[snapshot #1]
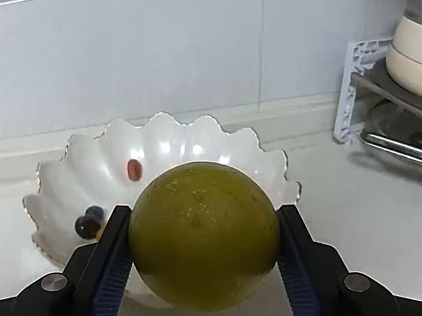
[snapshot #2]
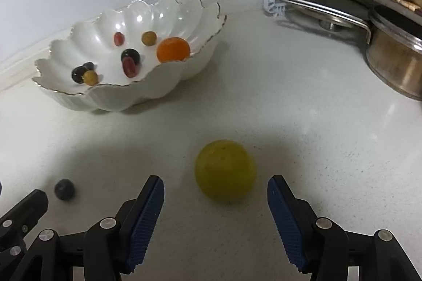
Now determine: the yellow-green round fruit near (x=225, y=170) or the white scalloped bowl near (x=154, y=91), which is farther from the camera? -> The white scalloped bowl
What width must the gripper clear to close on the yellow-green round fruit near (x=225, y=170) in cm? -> 5 centimetres
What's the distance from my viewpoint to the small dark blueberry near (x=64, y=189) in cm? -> 17 centimetres
